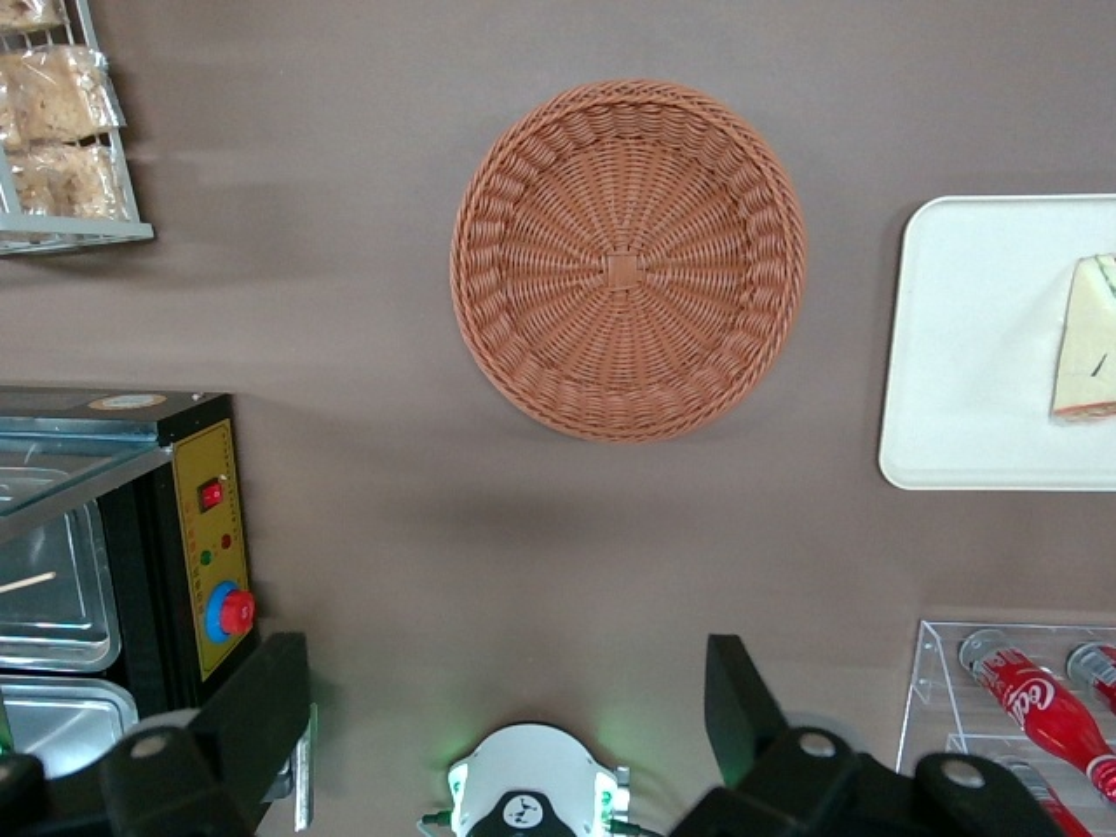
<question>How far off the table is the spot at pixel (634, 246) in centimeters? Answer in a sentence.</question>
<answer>Its height is 1.5 cm.</answer>
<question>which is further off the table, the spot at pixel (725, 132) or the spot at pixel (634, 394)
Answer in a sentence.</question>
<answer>It's the spot at pixel (725, 132).</answer>
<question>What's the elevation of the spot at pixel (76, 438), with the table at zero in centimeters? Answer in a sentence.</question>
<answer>Its height is 12.4 cm.</answer>
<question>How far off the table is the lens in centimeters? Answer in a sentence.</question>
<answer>It's 62.9 cm up.</answer>
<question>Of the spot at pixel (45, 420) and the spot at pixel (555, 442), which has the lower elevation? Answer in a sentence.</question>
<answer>It's the spot at pixel (555, 442).</answer>
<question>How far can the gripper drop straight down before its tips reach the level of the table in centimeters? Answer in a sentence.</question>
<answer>I'd estimate 48.6 cm.</answer>
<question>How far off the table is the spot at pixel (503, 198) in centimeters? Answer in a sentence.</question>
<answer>Its height is 3.0 cm.</answer>
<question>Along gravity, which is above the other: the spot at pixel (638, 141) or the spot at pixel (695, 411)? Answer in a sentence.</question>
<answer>It's the spot at pixel (695, 411).</answer>
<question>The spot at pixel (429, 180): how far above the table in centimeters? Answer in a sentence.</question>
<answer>It's 0.0 cm up.</answer>
